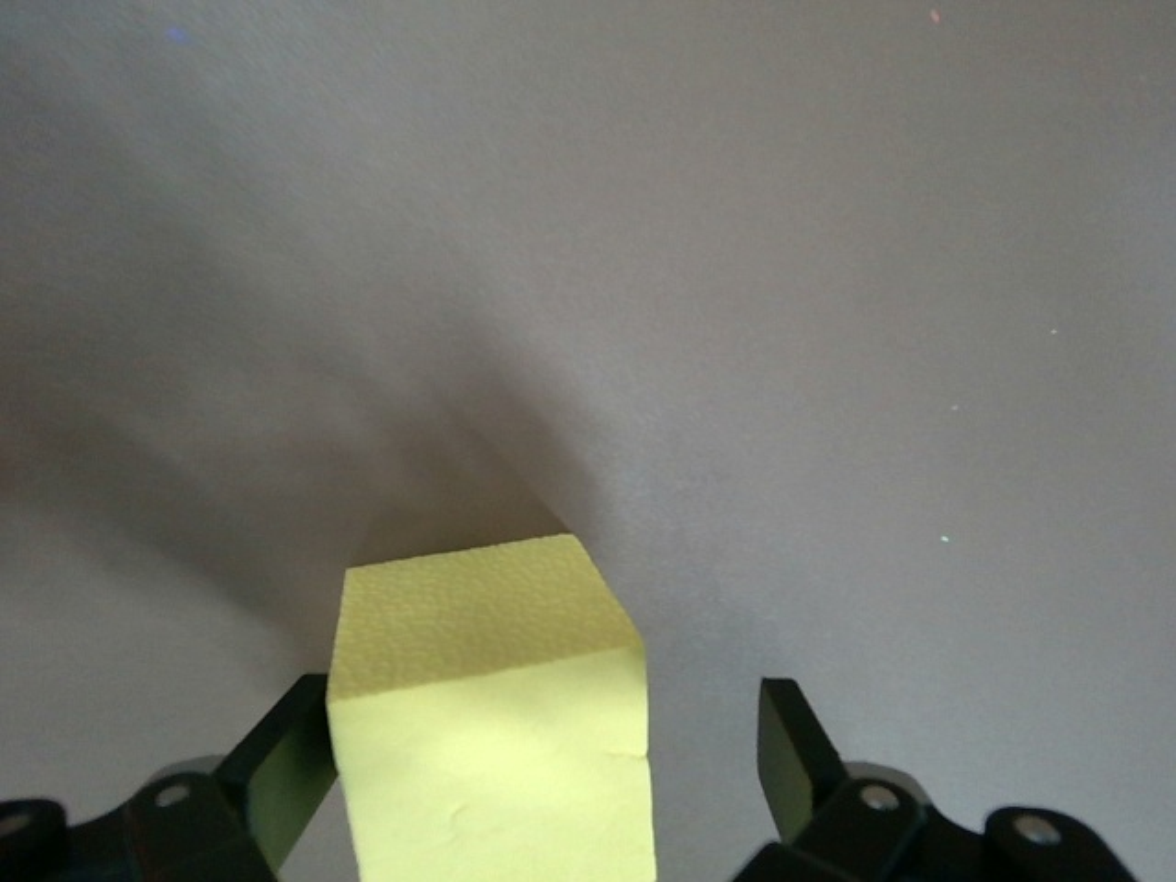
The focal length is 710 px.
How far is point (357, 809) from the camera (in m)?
0.122
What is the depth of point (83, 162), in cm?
14.7
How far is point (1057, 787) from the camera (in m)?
0.272
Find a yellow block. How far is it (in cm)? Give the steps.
Location: (487, 708)
Endpoints: (331, 722), (645, 707)
Span in the image = √((645 - 331)² + (722 - 707)²) = 314 px
True span ≈ 5.5 cm
Distance from the camera = focal length · true span / span in the image = 710 · 5.5 / 314 = 12.4 cm
